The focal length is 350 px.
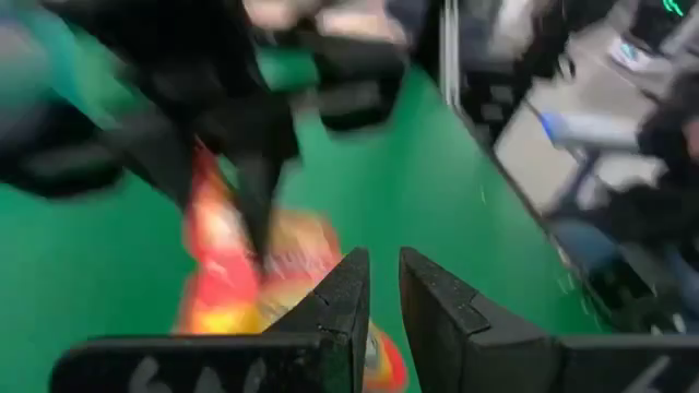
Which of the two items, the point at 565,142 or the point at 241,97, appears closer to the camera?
the point at 241,97

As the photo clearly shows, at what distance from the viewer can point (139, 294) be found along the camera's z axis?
0.724 feet

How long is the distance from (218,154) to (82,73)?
0.319 meters

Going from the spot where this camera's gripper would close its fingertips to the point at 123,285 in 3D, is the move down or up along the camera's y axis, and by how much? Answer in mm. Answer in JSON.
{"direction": "down", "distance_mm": 35}

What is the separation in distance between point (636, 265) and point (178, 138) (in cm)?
32.1

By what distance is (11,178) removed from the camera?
152 mm

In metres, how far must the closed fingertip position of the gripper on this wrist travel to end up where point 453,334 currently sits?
0.047

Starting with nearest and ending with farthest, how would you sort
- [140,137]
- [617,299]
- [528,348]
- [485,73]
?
[528,348] → [140,137] → [617,299] → [485,73]

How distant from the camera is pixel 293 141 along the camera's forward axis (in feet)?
0.563

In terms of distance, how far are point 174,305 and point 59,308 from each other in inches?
2.43

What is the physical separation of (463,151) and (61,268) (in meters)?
0.385

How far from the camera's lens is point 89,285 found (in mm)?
217

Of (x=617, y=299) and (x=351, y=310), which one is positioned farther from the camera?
(x=617, y=299)

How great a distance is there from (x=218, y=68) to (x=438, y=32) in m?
0.456

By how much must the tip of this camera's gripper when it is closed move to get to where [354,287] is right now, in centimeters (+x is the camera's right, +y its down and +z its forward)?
(-1.0, 0.0, -3.3)

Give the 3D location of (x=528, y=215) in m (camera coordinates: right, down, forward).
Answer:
(0.179, 0.016, 0.360)

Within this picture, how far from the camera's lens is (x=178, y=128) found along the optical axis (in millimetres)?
150

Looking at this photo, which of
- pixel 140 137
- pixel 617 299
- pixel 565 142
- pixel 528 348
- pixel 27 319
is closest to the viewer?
pixel 528 348

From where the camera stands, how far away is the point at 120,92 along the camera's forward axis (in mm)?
353

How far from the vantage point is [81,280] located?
219 millimetres

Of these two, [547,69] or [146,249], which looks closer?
[146,249]

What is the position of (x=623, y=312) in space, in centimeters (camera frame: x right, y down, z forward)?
(21.0, 8.7, 27.1)

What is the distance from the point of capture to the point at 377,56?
0.508 ft

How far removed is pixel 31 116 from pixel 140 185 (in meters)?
0.143

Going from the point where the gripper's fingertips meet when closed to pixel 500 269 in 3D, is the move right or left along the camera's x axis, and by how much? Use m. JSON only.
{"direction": "right", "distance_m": 0.117}

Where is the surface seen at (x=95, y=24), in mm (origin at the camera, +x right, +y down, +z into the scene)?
(-96, -65, 130)

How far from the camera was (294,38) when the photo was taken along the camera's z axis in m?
0.510
